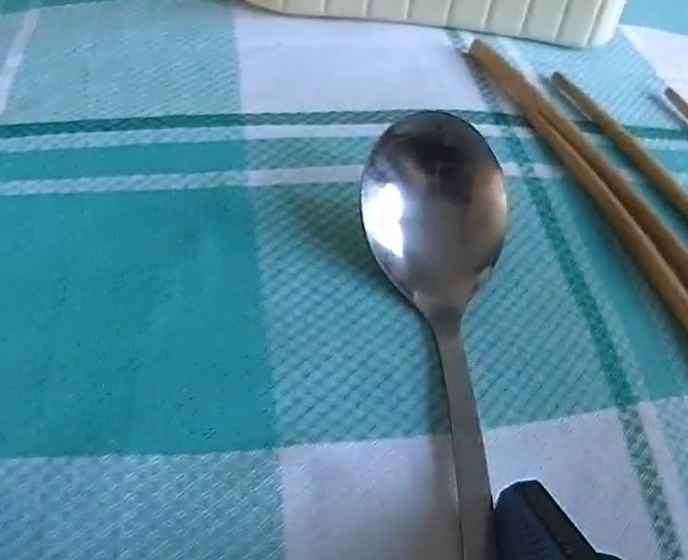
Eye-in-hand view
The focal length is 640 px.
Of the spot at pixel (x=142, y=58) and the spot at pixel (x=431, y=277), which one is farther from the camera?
The more distant is the spot at pixel (x=142, y=58).
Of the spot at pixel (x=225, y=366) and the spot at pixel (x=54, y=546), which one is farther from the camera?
The more distant is the spot at pixel (x=225, y=366).
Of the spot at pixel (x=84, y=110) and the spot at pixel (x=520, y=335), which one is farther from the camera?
The more distant is the spot at pixel (x=84, y=110).
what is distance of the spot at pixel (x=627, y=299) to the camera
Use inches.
6.0 in.
